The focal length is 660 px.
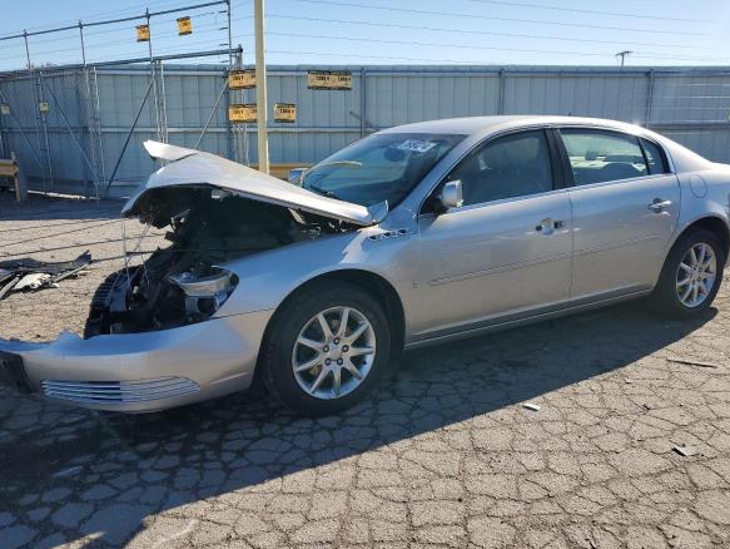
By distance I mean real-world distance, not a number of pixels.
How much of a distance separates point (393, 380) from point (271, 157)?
9854mm

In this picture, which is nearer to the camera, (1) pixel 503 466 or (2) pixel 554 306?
(1) pixel 503 466

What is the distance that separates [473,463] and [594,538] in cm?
72

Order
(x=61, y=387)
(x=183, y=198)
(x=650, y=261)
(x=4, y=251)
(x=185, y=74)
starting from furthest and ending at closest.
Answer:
(x=185, y=74), (x=4, y=251), (x=650, y=261), (x=183, y=198), (x=61, y=387)

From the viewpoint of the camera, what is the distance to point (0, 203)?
14.6m

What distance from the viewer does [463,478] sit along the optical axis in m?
3.08

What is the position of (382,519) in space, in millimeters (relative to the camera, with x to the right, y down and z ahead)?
(74, 1028, 2777)

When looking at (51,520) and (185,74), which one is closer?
(51,520)

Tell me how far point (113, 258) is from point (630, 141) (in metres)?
5.95

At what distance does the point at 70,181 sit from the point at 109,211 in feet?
9.68

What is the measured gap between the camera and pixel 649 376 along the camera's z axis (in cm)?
426

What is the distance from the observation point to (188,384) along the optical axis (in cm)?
332

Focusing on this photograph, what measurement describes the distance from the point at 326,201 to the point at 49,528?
2.05 metres

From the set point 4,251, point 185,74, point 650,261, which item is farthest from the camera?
point 185,74

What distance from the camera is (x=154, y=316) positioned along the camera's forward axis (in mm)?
3686

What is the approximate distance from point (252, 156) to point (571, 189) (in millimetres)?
10255

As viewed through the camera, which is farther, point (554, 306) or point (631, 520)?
point (554, 306)

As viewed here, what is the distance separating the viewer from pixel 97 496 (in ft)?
9.79

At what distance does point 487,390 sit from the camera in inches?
161

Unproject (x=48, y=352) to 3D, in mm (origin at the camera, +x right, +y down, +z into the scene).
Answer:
(-1571, 388, 3300)

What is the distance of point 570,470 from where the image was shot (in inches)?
123

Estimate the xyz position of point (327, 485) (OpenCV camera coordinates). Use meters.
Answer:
(-0.17, 0.97, 3.05)

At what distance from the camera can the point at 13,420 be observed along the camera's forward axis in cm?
380
